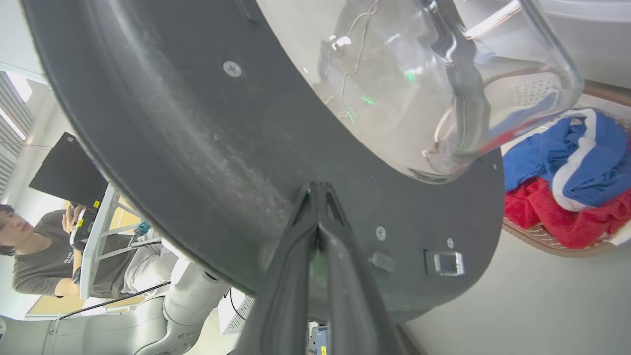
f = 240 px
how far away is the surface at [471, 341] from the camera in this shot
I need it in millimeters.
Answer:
Roughly 508 mm.
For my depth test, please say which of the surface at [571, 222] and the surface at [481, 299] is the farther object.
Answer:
The surface at [481, 299].
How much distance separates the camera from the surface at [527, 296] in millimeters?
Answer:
Roughly 456 mm.
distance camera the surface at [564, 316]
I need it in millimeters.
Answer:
Roughly 405 mm.
